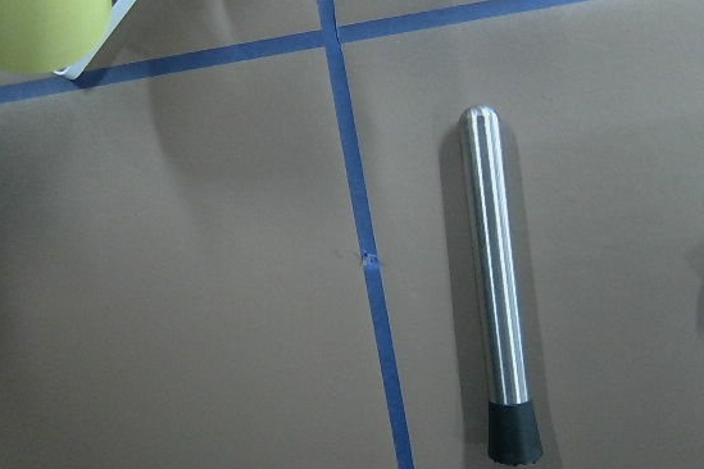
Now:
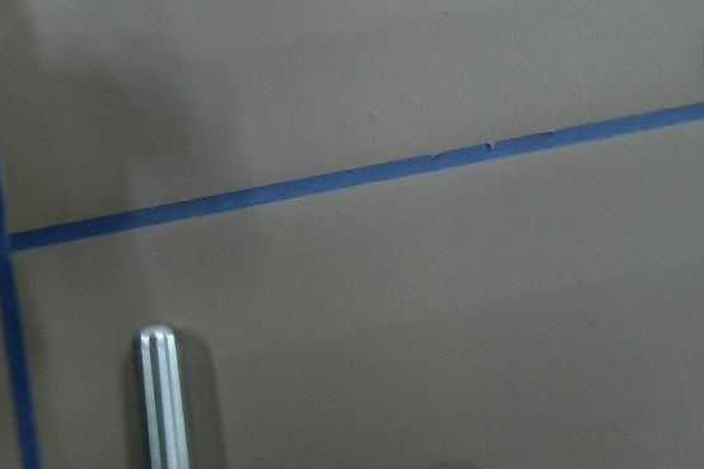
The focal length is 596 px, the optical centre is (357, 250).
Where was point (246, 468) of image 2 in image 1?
[544, 236]
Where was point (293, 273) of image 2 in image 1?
[589, 68]
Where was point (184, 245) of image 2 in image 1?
[493, 40]
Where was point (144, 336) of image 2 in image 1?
[472, 113]
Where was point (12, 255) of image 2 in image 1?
[342, 45]
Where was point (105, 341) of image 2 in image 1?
[425, 124]
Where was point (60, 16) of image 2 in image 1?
out of view
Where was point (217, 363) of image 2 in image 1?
[521, 146]
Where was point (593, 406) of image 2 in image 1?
out of view
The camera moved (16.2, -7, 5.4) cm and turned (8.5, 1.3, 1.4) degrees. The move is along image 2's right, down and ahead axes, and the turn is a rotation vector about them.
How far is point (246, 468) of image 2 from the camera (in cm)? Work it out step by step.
Match in image 1: (544, 236)
Lens distortion: small
Without the rotation = (544, 236) rotated by (-8.5, -1.3, -1.4) degrees = (531, 320)
Parallax in x = 531 − 246 = 285 px
Pixels from centre = 531 − 357 = 174 px
Depth = (focal length × move right − pixels from centre × move ahead) / parallax = (596 × 16.2 − 174 × 5.4) / 285 = (9655.2 − 939.6) / 285 = 8715.6 / 285 = 30.6 cm
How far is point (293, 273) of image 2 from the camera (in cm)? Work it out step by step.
Match in image 1: (589, 68)
Lens distortion: small
Without the rotation = (589, 68) rotated by (-8.5, -1.3, -1.4) degrees = (563, 157)
Parallax in x = 563 − 293 = 270 px
Pixels from centre = 563 − 357 = 206 px
Depth = (focal length × move right − pixels from centre × move ahead) / parallax = (596 × 16.2 − 206 × 5.4) / 270 = (9655.2 − 1112.4) / 270 = 8542.8 / 270 = 31.6 cm
